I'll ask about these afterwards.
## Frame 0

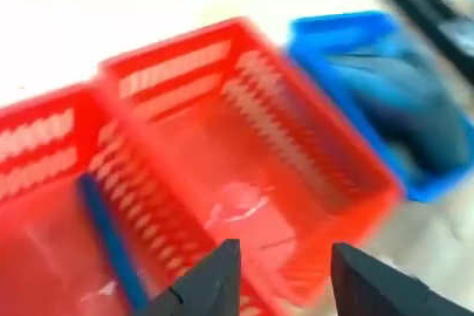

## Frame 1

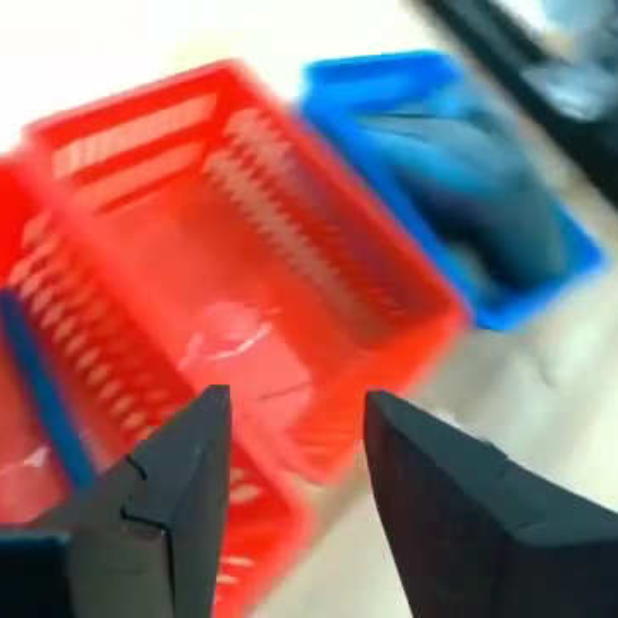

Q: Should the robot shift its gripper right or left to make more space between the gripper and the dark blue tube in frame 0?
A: right
